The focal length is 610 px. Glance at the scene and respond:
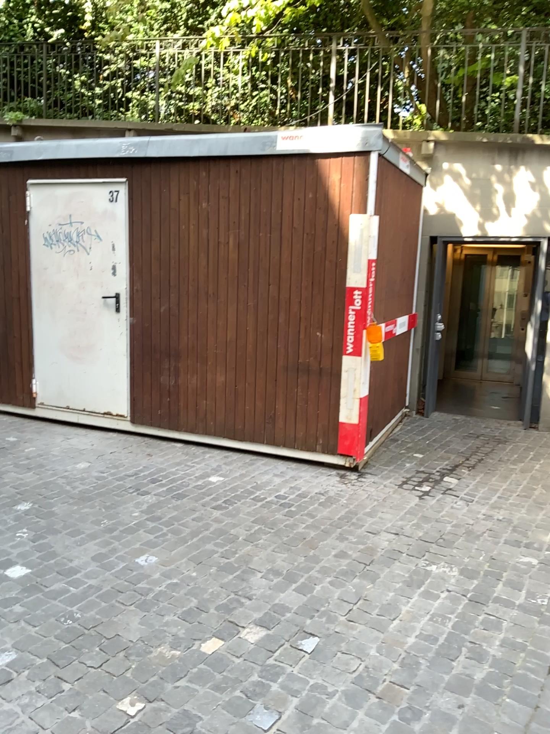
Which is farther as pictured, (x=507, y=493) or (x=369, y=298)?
(x=369, y=298)

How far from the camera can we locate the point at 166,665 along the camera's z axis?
7.68 feet

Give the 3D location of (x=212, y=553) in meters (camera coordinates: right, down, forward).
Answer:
(-0.34, 1.00, 3.23)

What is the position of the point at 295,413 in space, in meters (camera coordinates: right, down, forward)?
(0.15, 0.37, 4.72)

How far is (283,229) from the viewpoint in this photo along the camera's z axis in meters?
4.53

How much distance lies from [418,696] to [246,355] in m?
2.98

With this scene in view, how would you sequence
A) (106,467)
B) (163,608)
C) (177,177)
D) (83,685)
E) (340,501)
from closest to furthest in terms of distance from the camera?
(83,685) → (163,608) → (340,501) → (106,467) → (177,177)

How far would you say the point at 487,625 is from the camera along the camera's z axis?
2.67 m

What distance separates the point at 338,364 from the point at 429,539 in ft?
4.86

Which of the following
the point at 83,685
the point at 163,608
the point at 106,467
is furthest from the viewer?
the point at 106,467

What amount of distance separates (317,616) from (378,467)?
2.13m

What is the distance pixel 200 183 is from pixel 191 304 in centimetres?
94

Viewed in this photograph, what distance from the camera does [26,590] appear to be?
9.23 ft

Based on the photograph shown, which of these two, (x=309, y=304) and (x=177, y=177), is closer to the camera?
(x=309, y=304)

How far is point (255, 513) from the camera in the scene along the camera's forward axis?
149 inches

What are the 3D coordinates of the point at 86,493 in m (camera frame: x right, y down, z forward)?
(-1.24, 0.83, 3.97)

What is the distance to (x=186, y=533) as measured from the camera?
3.45 meters

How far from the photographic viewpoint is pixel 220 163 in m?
4.68

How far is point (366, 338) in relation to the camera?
437cm

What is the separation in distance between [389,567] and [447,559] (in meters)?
0.35

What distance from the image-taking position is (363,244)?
450 centimetres

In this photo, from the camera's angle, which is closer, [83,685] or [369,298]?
[83,685]

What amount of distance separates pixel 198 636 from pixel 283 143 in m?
3.35
